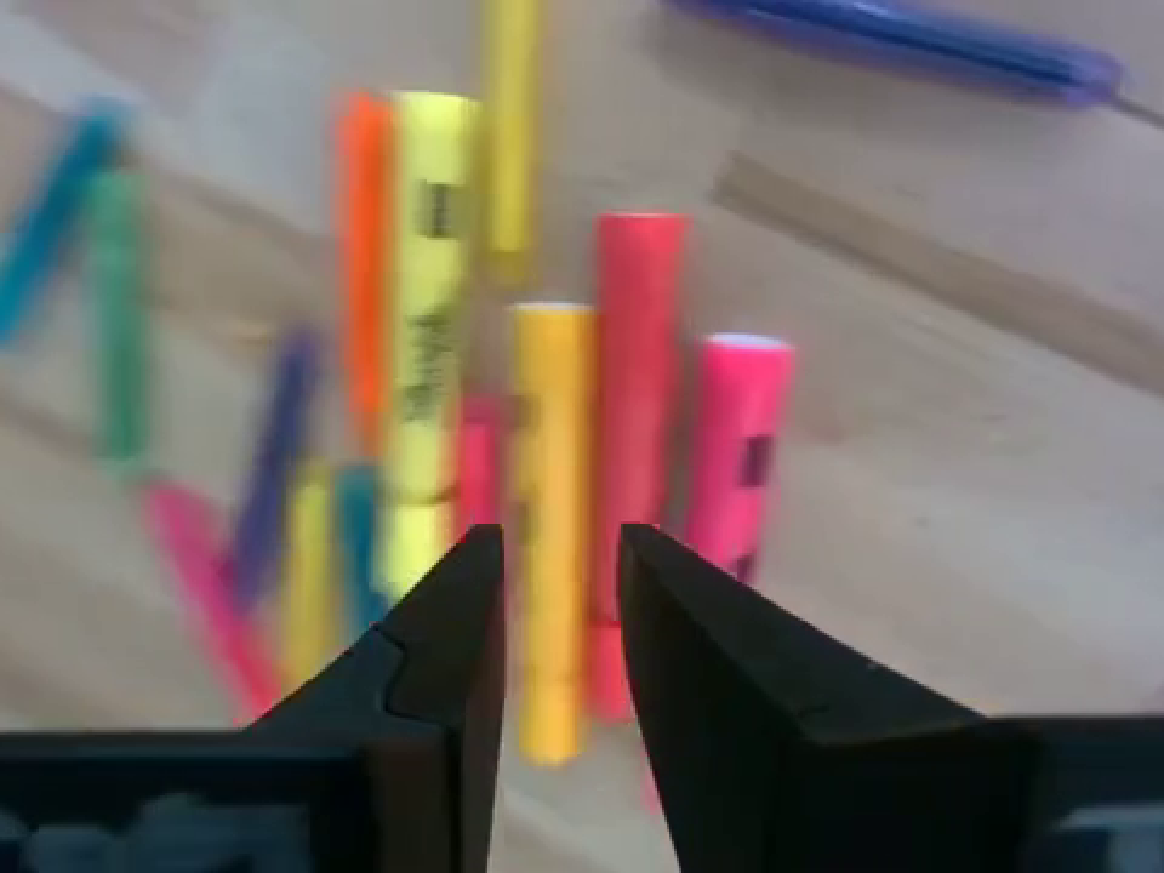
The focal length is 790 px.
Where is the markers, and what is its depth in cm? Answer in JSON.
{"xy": [563, 486], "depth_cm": 18.4}
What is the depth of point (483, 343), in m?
0.19
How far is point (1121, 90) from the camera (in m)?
0.14
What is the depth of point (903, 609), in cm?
18.3
